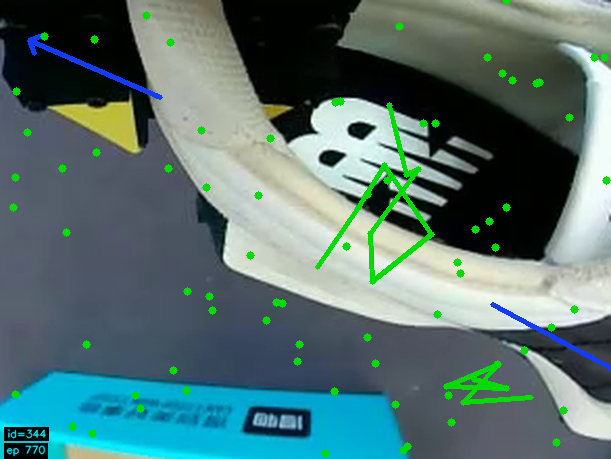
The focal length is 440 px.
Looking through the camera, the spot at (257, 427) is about 33.0 centimeters away.
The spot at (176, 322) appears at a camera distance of 41.5 centimeters.
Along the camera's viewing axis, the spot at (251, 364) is 41.5 centimeters out.
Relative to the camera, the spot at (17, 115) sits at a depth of 41.0 centimeters.
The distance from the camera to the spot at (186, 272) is 41.3 centimeters.
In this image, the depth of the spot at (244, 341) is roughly 41.5 centimeters.
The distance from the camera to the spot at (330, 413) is 36.3 centimeters.
